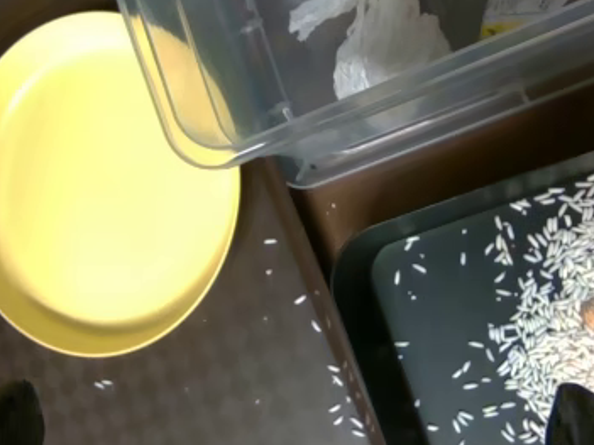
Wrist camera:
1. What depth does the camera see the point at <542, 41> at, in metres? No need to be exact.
0.16
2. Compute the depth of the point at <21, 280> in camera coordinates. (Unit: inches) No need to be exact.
13
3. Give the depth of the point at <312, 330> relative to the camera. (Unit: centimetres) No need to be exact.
27
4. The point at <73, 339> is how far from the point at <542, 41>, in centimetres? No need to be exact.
27
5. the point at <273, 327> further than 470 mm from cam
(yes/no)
no
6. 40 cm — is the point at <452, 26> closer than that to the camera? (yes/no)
yes
